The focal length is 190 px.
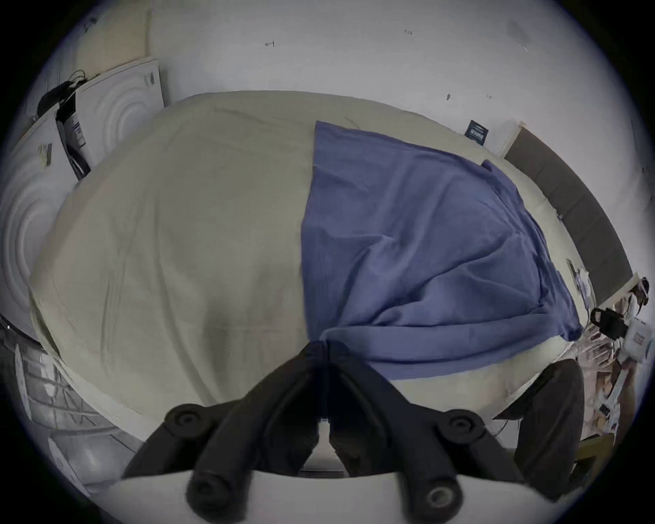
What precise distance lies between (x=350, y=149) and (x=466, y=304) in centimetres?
29.0

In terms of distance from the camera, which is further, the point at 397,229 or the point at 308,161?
the point at 308,161

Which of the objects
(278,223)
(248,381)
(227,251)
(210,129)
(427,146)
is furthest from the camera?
(427,146)

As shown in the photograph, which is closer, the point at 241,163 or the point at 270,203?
the point at 270,203

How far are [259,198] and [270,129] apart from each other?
22.7cm

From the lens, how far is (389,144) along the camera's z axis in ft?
1.117

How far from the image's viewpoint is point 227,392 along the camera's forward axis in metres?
0.107

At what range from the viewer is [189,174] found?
220 mm

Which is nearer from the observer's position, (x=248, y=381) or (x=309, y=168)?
(x=248, y=381)

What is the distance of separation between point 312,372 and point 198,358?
0.100 m

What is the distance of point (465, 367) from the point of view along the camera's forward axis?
13.7 cm

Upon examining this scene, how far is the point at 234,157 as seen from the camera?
249 mm

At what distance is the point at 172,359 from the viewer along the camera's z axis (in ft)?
0.349

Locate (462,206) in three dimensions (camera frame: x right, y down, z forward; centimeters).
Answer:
(21.4, -9.0, 25.2)

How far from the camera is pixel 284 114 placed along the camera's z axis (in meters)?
0.380

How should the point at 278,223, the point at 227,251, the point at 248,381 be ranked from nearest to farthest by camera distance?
the point at 248,381, the point at 227,251, the point at 278,223

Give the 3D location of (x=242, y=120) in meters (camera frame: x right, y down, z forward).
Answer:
(-0.197, -0.329, 0.342)

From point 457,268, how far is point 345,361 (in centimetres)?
17.3

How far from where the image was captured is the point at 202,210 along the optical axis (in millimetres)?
187

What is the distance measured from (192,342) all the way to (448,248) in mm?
275

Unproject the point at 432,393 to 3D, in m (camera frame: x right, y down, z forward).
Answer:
(0.091, 0.113, 0.127)

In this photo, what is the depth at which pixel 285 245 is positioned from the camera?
0.581 ft

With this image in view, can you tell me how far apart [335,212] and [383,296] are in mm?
105
